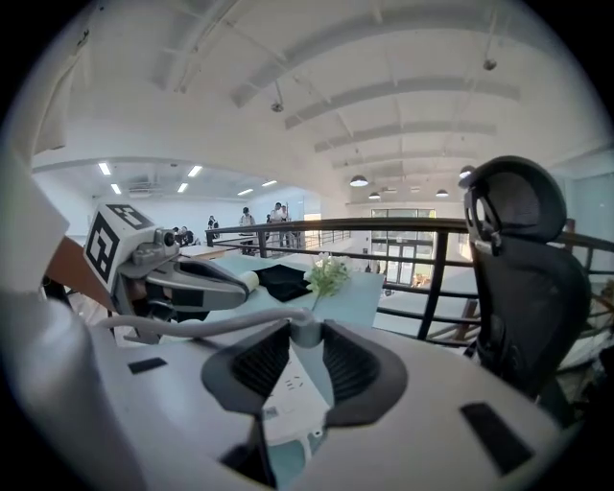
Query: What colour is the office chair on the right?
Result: black
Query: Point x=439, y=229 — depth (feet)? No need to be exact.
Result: It's roughly 2 ft from the lens.
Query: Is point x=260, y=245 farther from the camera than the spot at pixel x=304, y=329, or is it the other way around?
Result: Point x=260, y=245 is the more distant one.
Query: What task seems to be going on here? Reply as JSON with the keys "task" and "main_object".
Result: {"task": "working with a power strip on a table using two grippers", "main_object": "white power strip"}
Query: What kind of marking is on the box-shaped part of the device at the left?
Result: black and white square fiducial markers
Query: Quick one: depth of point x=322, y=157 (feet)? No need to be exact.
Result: It's roughly 16 ft from the lens.
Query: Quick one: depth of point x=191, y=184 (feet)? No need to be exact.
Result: Its depth is about 14 ft.
